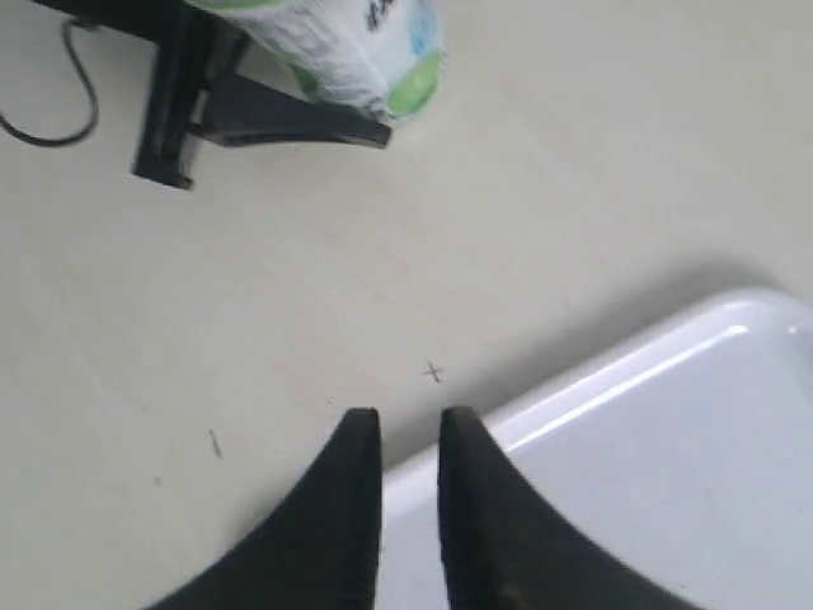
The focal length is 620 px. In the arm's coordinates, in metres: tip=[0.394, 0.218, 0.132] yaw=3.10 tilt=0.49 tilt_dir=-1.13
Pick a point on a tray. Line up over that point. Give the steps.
Tray: pixel (659, 446)
Going straight down, the gripper lands at: (488, 388)
Offset right in the image ~ 0.069 m
Offset up in the image ~ -0.019 m
Image right, in the arm's axes = (cos(yaw), sin(yaw)) = (cos(3.10), sin(3.10)) = (-0.999, 0.042)
Image up, in the arm's axes = (-sin(yaw), cos(yaw)) = (-0.042, -0.999)
Move = offset right * image right + offset up * image up = 0.069 * (-0.999, 0.042) + (-0.019) * (-0.042, -0.999) = (-0.068, 0.022) m
New position = tip + move = (0.394, 0.218) + (-0.068, 0.022) = (0.326, 0.240) m
Distance to move = sqrt((-0.068)**2 + 0.022**2) = 0.071 m
Lined up to begin with (within 0.02 m)? 0.071 >= 0.02, so no
